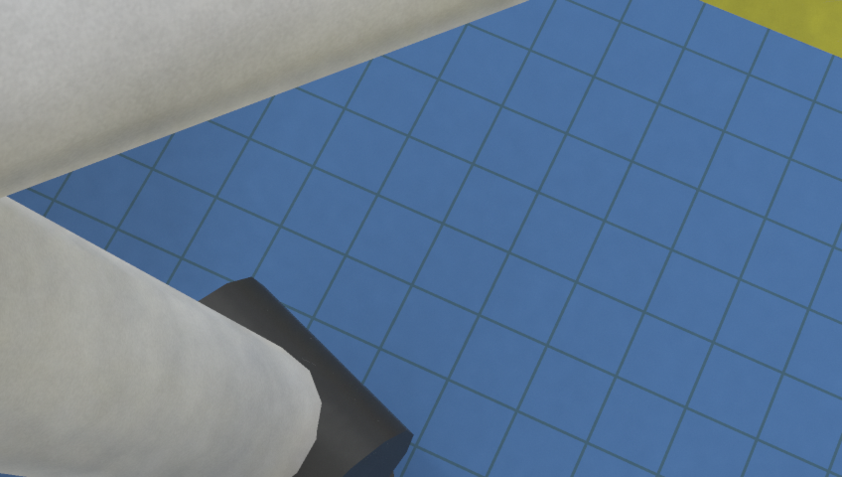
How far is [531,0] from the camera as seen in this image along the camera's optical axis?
2.627ft

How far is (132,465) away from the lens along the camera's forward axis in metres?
0.388

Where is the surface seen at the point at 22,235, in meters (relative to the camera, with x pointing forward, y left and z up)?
(0.301, 0.076, 0.001)

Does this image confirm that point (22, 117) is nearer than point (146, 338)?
Yes

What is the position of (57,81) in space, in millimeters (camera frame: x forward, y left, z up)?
(212, 49, 21)

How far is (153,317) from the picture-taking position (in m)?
0.368

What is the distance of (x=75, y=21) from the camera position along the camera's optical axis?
21.2 cm

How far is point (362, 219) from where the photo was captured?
754 mm

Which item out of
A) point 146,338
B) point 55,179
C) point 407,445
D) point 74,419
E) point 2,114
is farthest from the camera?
point 55,179

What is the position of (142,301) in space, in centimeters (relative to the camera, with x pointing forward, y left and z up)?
(36.5, 6.5, -1.5)

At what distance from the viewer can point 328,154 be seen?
30.19 inches

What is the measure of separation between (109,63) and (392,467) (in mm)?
380

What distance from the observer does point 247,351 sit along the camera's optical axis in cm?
45.6

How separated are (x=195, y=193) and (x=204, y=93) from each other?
529 millimetres

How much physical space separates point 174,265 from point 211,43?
524 mm

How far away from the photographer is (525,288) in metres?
0.743

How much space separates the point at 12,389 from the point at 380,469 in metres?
0.280

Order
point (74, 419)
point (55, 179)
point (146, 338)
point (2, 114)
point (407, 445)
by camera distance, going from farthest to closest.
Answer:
point (55, 179), point (407, 445), point (146, 338), point (74, 419), point (2, 114)

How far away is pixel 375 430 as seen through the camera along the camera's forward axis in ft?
1.758

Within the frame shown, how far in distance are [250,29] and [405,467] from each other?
1.628 feet

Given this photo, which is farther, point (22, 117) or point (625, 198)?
point (625, 198)

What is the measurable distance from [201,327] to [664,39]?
1.445ft

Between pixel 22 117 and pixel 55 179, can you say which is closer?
pixel 22 117
